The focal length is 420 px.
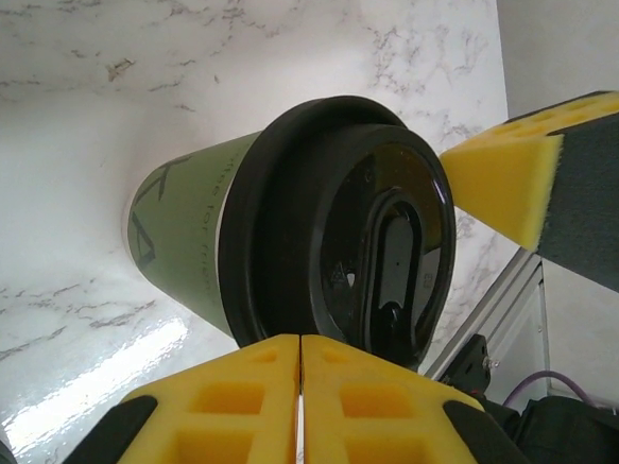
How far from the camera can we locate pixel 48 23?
0.155m

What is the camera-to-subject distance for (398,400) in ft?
0.229

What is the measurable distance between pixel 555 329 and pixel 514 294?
0.163m

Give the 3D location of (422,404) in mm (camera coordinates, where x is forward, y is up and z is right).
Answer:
(64, -26, 17)

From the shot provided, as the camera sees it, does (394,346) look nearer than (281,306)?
No

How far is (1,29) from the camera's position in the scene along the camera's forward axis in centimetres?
14.5

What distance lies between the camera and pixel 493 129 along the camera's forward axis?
0.507 ft

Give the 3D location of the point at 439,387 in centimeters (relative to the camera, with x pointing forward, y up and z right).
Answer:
(6.9, -2.6, 2.1)

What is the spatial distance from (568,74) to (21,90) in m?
0.538

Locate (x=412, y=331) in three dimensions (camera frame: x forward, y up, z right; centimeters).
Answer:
(12.6, -3.0, 3.1)

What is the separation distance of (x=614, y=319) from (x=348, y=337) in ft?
2.065

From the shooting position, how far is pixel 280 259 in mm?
97

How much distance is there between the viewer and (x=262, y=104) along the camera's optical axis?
231 millimetres

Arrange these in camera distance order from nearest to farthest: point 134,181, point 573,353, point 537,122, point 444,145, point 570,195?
point 570,195
point 537,122
point 134,181
point 444,145
point 573,353

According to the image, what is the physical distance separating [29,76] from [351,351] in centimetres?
15.7

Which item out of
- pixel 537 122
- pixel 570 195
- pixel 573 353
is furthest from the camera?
pixel 573 353

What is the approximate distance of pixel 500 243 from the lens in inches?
19.40

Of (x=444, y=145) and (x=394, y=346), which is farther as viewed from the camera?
(x=444, y=145)

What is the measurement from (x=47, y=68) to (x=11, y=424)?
13.9 centimetres

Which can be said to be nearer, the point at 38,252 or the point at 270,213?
the point at 270,213

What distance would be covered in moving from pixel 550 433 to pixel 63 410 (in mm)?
334

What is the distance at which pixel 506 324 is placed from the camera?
52.9 cm

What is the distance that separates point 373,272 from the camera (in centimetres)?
11.1
